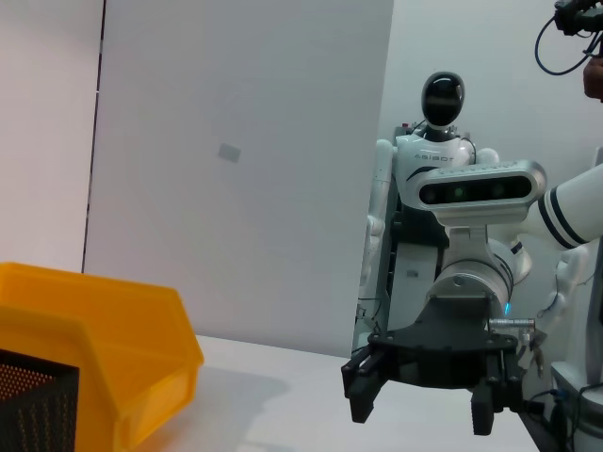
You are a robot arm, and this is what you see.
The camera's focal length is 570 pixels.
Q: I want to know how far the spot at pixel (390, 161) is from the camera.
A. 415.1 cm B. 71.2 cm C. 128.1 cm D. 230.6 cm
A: D.
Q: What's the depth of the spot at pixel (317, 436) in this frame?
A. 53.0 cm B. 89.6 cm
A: A.
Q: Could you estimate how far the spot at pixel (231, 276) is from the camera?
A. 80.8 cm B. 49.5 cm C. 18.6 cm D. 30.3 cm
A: A.
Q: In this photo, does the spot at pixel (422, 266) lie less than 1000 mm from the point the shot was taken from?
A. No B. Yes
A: A.
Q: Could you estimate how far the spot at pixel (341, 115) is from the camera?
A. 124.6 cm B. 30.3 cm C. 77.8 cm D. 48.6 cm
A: C.
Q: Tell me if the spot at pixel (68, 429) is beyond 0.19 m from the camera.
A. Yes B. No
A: A.
